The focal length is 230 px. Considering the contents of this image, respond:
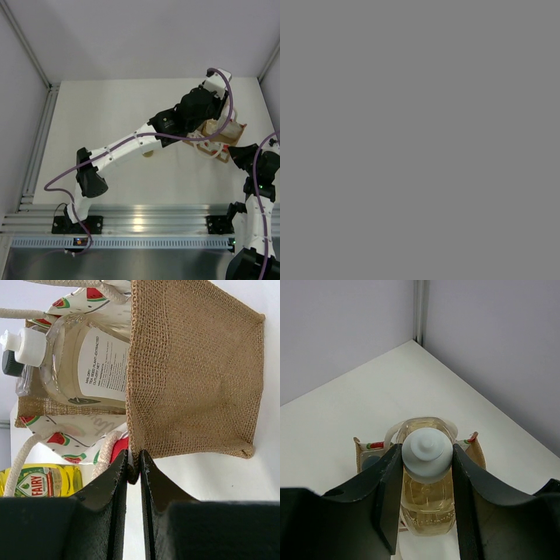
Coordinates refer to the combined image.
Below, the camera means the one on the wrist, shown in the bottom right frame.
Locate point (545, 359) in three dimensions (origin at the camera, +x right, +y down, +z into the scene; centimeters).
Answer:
(26.8, -13.0, 47.6)

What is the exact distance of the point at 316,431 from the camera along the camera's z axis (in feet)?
1.851

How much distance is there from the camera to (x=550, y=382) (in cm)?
49.7

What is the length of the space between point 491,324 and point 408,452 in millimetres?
506

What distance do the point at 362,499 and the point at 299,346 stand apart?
1.844 feet

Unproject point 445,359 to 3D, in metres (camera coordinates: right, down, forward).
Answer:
(0.083, -0.197, 0.742)

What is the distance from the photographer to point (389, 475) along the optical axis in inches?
3.71

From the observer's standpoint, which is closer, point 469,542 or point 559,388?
point 469,542

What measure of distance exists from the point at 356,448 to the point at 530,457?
41.4 cm

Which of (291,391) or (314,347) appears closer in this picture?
(314,347)

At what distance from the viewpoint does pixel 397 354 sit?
0.724 meters

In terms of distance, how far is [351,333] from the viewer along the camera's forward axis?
23.43 inches

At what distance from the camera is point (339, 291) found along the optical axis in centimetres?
49.9

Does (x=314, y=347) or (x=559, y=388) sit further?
(x=314, y=347)

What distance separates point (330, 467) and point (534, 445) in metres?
0.494

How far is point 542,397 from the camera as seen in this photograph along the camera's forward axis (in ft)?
1.748

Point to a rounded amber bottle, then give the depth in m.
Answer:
(427, 504), 0.159 m

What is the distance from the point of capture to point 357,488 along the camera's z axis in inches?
3.12
